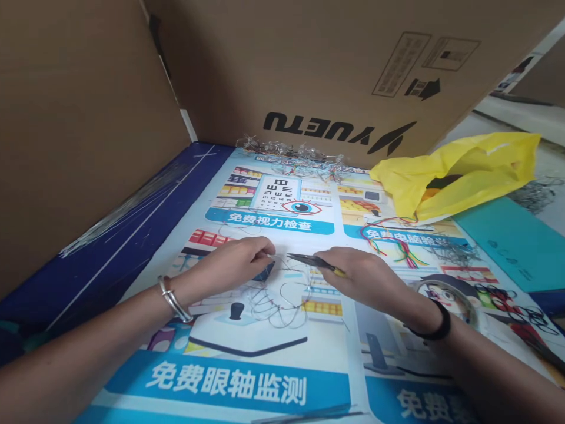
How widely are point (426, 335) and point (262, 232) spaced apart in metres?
0.258

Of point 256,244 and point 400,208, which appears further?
point 400,208

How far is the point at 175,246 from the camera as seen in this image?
0.993 ft

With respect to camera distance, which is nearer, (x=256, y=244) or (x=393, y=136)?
(x=256, y=244)

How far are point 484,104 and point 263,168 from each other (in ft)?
2.550

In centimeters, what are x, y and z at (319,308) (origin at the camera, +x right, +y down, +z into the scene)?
(5.0, 17.4, 25.6)

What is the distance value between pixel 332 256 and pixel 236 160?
428 mm

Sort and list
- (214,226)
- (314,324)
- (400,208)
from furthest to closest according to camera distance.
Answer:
(400,208), (214,226), (314,324)

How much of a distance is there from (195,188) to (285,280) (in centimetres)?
32.1

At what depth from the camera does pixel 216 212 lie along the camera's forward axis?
365 mm

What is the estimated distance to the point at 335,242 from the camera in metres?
0.340

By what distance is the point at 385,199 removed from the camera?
1.487 feet

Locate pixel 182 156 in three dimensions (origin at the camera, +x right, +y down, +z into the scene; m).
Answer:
(-0.275, -0.202, 0.505)

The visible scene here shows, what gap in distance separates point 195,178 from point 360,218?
1.304 feet

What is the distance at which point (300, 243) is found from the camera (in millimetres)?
329

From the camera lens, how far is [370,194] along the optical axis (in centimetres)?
46.4

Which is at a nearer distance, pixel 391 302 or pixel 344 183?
pixel 391 302

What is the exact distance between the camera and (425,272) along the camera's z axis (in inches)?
12.49

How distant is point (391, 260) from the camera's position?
325 mm

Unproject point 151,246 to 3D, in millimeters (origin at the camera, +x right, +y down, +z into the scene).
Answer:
(-212, 74, 301)

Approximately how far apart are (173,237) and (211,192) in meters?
0.149

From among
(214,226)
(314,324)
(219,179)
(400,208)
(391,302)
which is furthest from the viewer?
(219,179)

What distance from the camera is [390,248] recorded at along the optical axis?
0.342m
